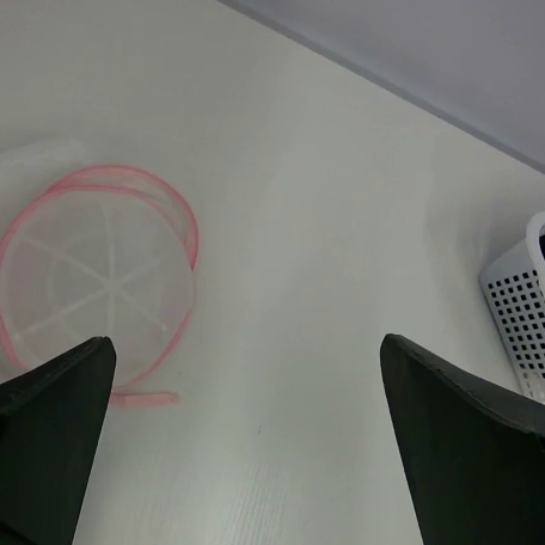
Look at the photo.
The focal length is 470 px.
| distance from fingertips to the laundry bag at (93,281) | 27 cm |
